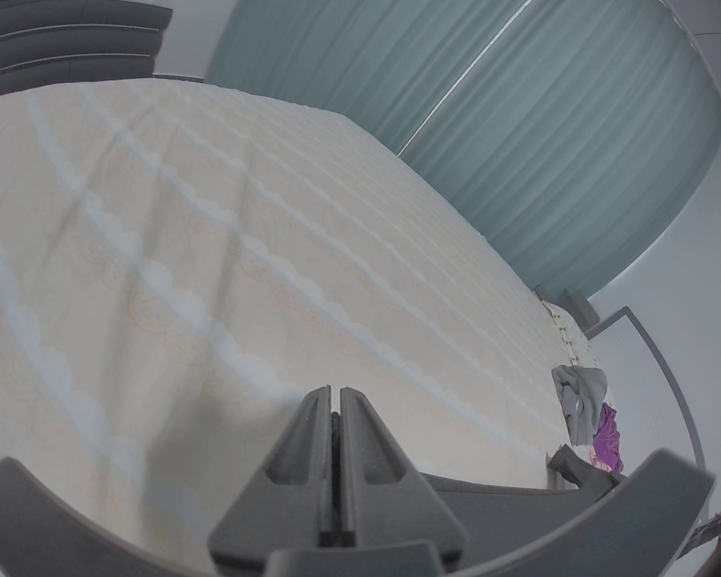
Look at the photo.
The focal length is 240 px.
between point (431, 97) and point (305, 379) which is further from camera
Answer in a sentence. Between point (431, 97) and point (305, 379), the more distant from the lens is point (431, 97).
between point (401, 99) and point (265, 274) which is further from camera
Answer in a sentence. Between point (401, 99) and point (265, 274), the more distant from the lens is point (401, 99).
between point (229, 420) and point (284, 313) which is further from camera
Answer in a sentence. Between point (229, 420) and point (284, 313), the more distant from the lens is point (284, 313).
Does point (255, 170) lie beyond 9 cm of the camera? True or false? True.
